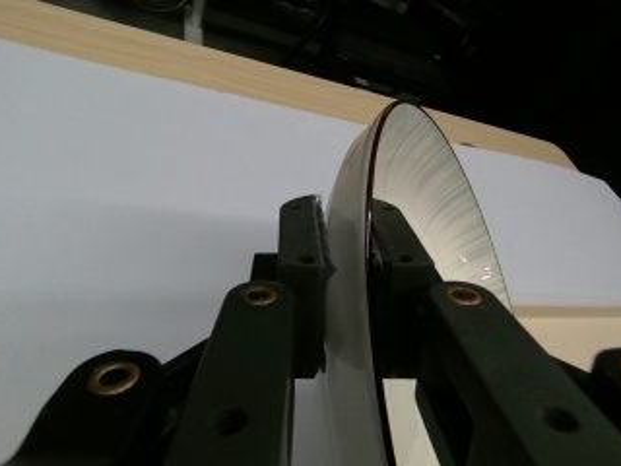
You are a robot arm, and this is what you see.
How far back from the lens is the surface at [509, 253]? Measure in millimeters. Roughly 403 millimeters.
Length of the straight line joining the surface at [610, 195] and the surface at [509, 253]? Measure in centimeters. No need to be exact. approx 32 centimeters
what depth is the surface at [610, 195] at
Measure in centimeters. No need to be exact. Maybe 61 centimeters.
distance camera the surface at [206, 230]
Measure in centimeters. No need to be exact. 27 centimeters.
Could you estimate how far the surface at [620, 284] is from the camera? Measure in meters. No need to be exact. 0.46 meters.
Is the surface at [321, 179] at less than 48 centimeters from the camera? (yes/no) Yes.
